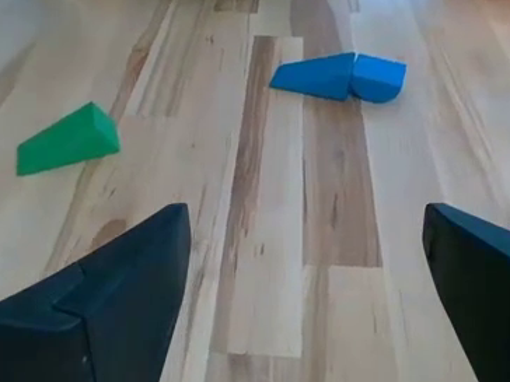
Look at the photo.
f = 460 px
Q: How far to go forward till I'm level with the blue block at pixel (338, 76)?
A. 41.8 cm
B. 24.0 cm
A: B
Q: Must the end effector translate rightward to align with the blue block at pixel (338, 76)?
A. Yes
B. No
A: A
